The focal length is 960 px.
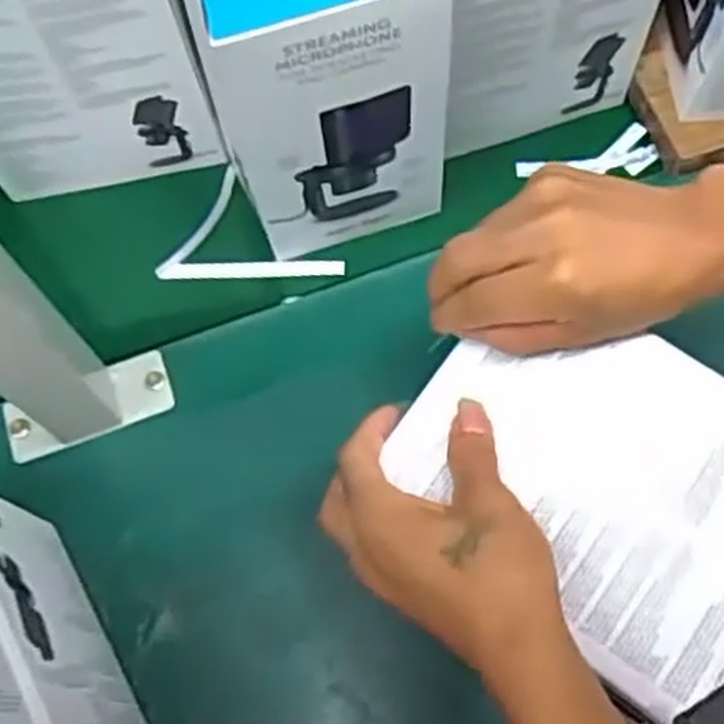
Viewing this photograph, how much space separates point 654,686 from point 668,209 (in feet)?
0.67

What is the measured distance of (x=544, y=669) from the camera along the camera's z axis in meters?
0.36

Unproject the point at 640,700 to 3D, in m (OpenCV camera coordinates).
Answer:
(0.119, 0.143, 0.419)

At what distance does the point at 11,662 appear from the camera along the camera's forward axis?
38.9cm

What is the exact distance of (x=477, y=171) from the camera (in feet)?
2.11

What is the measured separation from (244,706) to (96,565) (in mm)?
114

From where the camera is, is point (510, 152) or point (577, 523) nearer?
point (577, 523)

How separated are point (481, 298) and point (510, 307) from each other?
15mm

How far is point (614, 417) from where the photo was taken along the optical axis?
458 millimetres

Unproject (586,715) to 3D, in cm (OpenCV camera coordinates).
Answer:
(7.9, 12.4, 34.9)

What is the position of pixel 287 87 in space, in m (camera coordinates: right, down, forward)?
(-0.036, -0.133, 0.453)

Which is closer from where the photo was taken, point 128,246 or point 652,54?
point 652,54

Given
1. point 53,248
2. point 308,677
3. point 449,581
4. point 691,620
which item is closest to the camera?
point 449,581

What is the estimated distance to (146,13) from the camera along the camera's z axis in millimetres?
494

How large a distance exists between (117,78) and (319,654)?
0.34m

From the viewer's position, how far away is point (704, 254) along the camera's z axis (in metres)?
0.41

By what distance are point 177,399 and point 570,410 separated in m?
0.25

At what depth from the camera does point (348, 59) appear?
0.45 m

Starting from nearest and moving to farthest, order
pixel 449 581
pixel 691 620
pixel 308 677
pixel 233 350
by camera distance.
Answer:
pixel 449 581
pixel 691 620
pixel 308 677
pixel 233 350

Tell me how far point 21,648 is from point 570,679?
222mm

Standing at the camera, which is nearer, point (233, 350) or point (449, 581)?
point (449, 581)

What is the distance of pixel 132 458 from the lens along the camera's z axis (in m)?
0.57

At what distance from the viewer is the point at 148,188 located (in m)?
0.68
